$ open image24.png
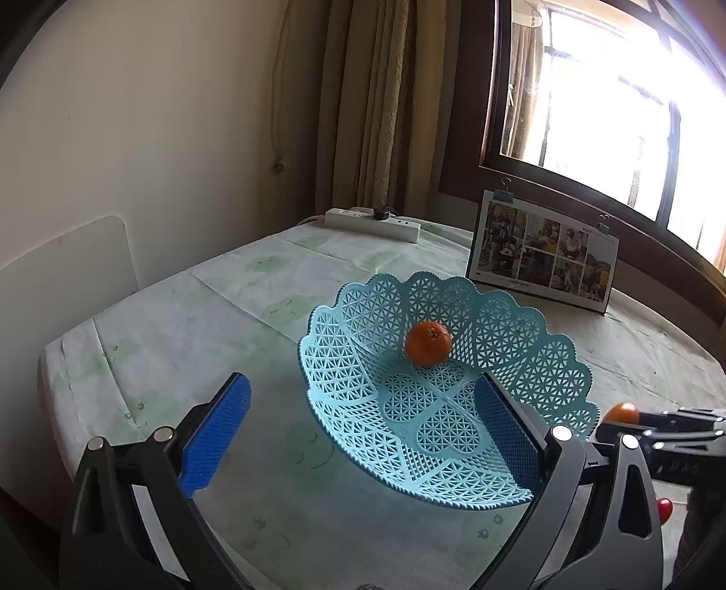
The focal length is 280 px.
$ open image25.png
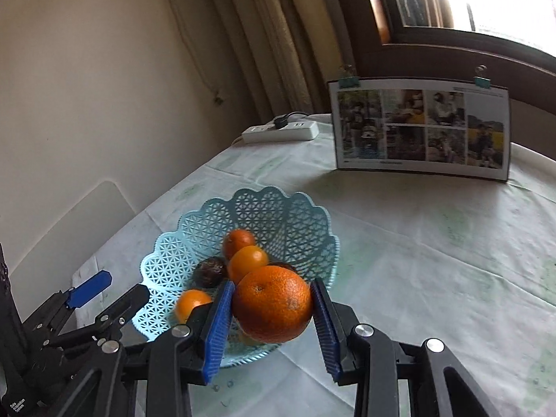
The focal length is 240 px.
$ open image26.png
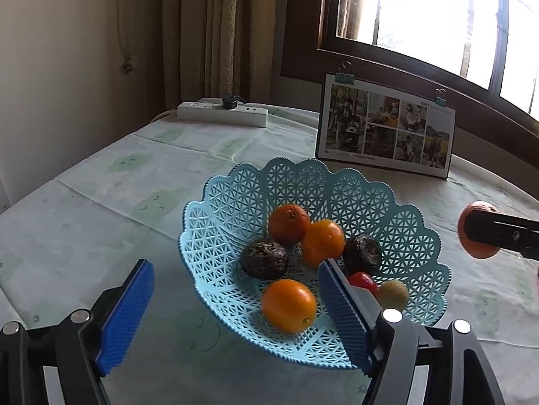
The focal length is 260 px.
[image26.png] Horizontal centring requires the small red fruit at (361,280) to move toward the left.
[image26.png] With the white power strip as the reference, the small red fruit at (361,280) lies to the right in the picture.
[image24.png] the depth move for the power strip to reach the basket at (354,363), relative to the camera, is closer
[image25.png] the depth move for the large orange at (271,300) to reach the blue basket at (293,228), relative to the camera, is farther
